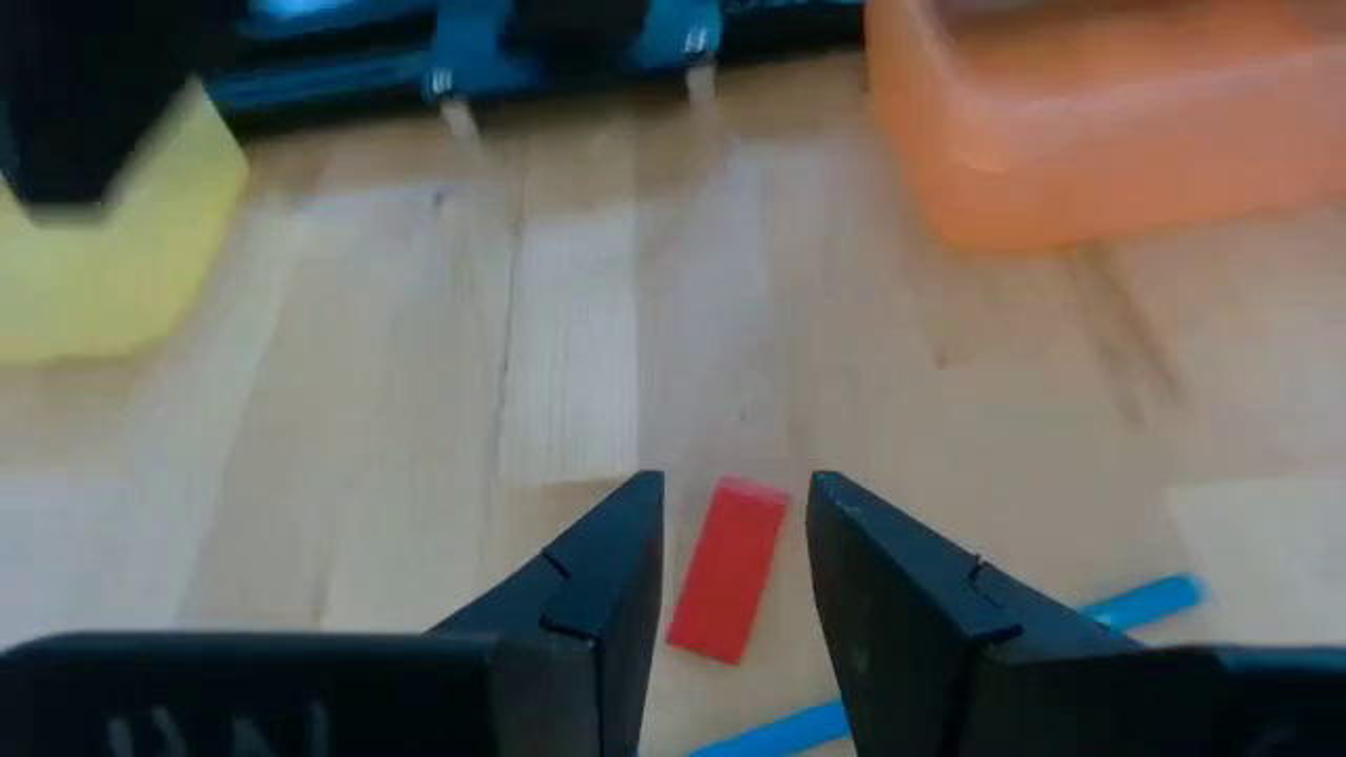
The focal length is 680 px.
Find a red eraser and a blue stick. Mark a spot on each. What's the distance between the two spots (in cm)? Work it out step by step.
Red eraser: at (730, 558), depth ≈ 18.7 cm
Blue stick: at (1157, 600), depth ≈ 16.7 cm
Gap in the image plane ≈ 10.5 cm
Depth gap = 18.7 − 16.7 = 2.0 cm
Distance = √(gap in the image plane² + depth gap²) = √(10.5² + 2.0²) = 10.7 cm
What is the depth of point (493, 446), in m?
0.218
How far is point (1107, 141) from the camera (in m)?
0.183
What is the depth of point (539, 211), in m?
0.271
